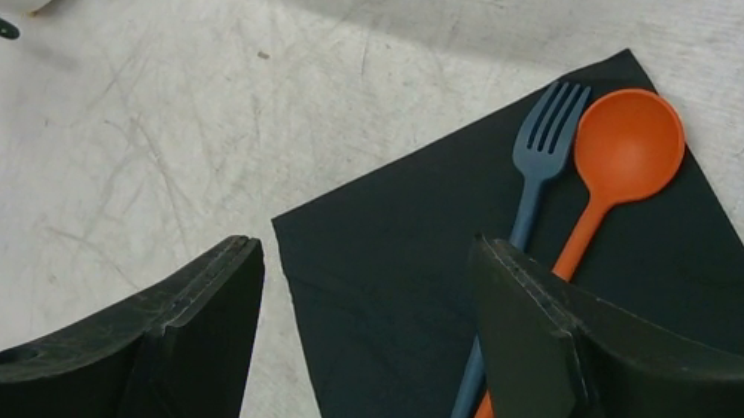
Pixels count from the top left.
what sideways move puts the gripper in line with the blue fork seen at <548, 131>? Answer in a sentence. The sideways correction needed to align the end effector with the blue fork seen at <548, 131> is 3.2 in right.
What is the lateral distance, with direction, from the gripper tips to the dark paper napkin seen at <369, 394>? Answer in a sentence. The off-center distance of the dark paper napkin seen at <369, 394> from the gripper centerline is 0.2 in right.
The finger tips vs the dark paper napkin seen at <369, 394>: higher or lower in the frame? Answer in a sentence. In the frame, the finger tips appear higher than the dark paper napkin seen at <369, 394>.
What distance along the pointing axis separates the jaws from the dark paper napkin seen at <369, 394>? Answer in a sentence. The gripper's remaining advance to be level with the dark paper napkin seen at <369, 394> is 0.5 in.
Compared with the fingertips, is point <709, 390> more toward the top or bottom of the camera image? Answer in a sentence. Point <709, 390> is closer to the bottom edge than the fingertips.
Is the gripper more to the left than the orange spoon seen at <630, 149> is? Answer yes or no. Yes
